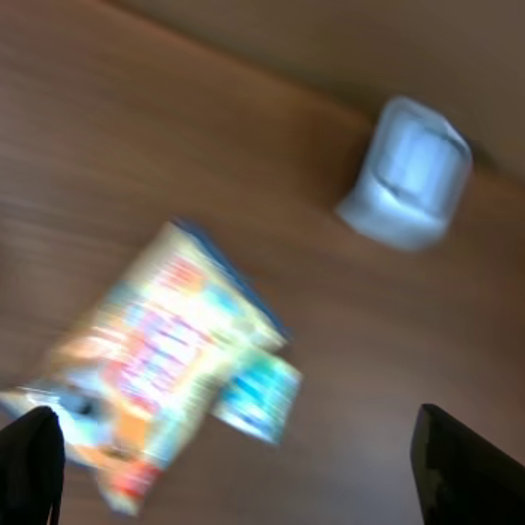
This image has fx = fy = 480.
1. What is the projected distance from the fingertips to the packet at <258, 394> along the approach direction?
273 mm ahead.
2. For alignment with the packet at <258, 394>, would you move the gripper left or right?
right
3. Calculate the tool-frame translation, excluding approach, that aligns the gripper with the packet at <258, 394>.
Go 19 mm right and 232 mm down.
